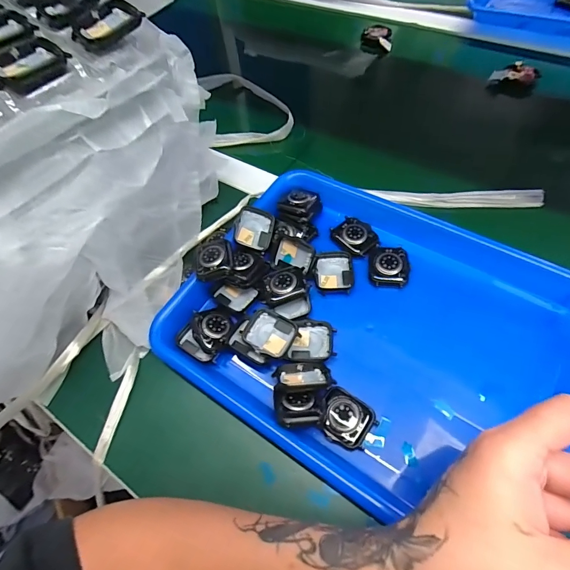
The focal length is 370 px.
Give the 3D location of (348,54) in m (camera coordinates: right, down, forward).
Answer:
(0.122, -0.445, 0.706)

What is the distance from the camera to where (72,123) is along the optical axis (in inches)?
10.04

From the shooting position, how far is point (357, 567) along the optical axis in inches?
6.86

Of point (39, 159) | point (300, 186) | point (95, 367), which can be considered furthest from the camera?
point (300, 186)

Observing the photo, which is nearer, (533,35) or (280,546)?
(280,546)

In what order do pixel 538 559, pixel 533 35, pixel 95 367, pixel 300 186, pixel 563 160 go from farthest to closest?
pixel 563 160 > pixel 533 35 > pixel 300 186 > pixel 95 367 > pixel 538 559

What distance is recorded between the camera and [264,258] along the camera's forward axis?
0.36 m

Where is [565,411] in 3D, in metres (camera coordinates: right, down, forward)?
(0.135, 0.061, 0.176)

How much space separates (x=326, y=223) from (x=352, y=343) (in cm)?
13.8

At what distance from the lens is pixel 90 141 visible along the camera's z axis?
262 millimetres

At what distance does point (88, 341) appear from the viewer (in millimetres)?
348

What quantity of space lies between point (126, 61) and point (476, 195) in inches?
13.95

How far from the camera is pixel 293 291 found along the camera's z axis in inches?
13.18

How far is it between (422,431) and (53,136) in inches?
13.66

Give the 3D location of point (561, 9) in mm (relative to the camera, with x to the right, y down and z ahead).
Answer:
(403, -403, 534)

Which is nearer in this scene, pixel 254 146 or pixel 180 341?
pixel 180 341

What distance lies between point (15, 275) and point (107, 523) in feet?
0.56

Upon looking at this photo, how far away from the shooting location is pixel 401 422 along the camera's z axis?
292 mm

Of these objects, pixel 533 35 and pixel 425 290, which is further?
pixel 533 35

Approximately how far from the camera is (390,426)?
0.950 feet

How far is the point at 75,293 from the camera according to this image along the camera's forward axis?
30.9cm

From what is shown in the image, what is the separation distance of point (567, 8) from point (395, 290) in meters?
0.54

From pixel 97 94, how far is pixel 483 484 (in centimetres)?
32.5
